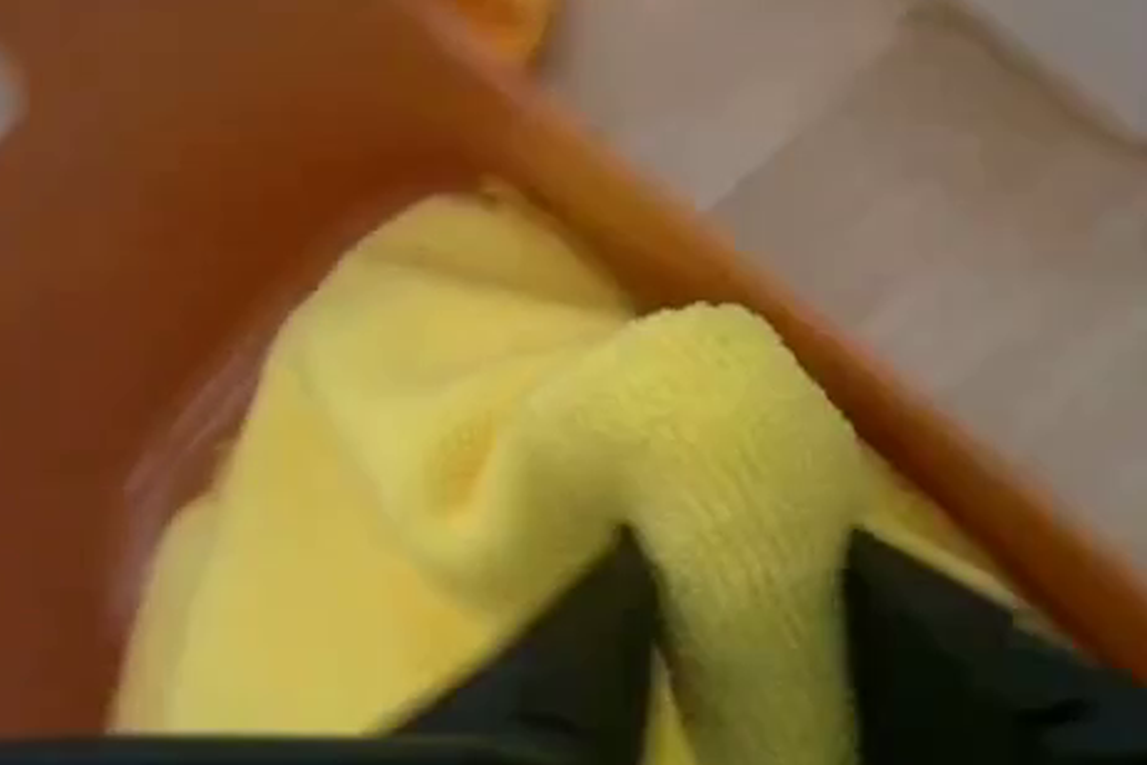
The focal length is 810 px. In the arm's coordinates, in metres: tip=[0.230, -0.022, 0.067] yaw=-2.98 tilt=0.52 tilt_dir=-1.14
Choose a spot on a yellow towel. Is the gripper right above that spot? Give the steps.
Yellow towel: at (731, 445)
Going straight down, the gripper lands at: (736, 568)
Offset right in the image ~ 0.001 m
Offset up in the image ~ 0.014 m
Image right, in the arm's axes = (cos(yaw), sin(yaw)) = (cos(-2.98), sin(-2.98)) = (-0.987, -0.161)
Image up, in the arm's axes = (-sin(yaw), cos(yaw)) = (0.161, -0.987)
Move = offset right * image right + offset up * image up = 0.001 * (-0.987, -0.161) + 0.014 * (0.161, -0.987) = (0.001, -0.014) m
Goal = tip + move = (0.230, -0.022) + (0.001, -0.014) = (0.231, -0.036) m
Distance to move = sqrt(0.001**2 + (-0.014)**2) = 0.014 m
Lined up (within 0.02 m)? 0.014 < 0.02, so yes
